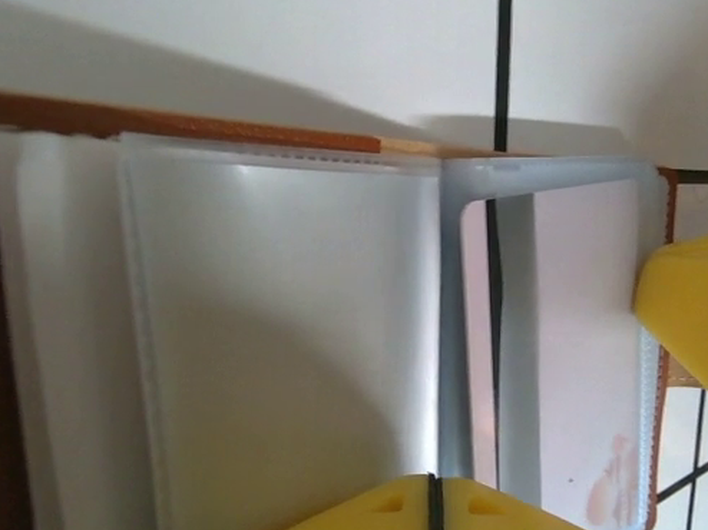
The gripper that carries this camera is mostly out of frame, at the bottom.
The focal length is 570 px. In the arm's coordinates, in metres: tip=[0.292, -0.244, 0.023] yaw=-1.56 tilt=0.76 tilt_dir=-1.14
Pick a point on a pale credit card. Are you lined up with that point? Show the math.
Pale credit card: at (589, 325)
Going straight down, the gripper lands at: (382, 472)
Gap right in the image ~ 0.044 m
Gap up in the image ~ 0.024 m
Image right, in the arm's axes = (cos(yaw), sin(yaw)) = (cos(-1.56), sin(-1.56)) = (0.011, -1.000)
Image up, in the arm's axes = (-sin(yaw), cos(yaw)) = (1.000, 0.011)
Move = gap right * image right + gap up * image up = 0.044 * (0.011, -1.000) + 0.024 * (1.000, 0.011) = (0.024, -0.044) m
Target = tip + move = (0.292, -0.244) + (0.024, -0.044) = (0.316, -0.288) m
Distance to move = sqrt(0.024**2 + (-0.044)**2) = 0.050 m
Lined up (within 0.02 m)? 0.050 >= 0.02, so no
